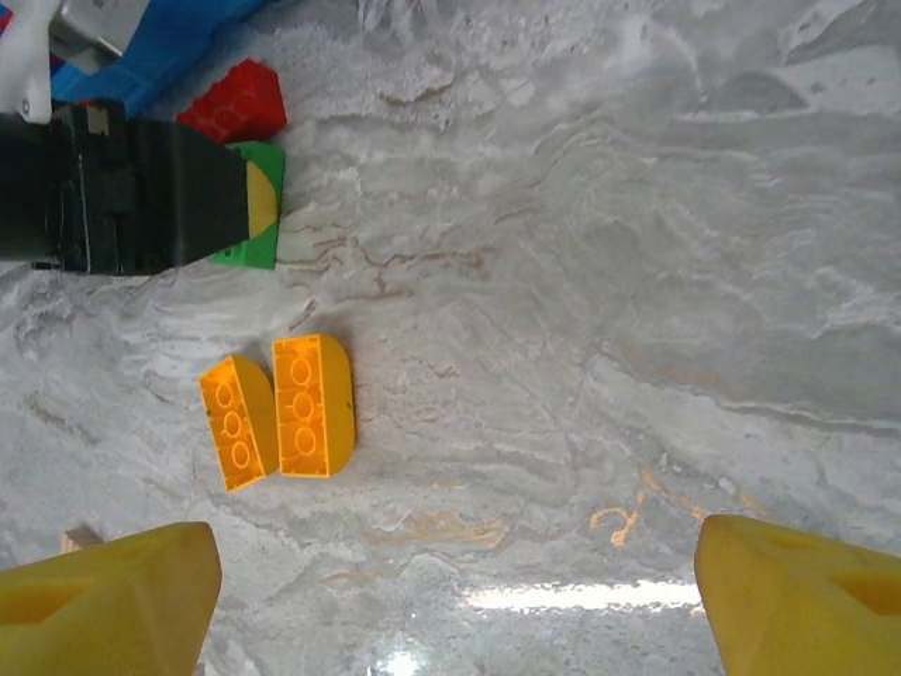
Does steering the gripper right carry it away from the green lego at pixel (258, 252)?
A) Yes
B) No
A)
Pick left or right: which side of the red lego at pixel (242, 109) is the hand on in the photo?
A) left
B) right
B)
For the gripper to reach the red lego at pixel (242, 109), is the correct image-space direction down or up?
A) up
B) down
A)
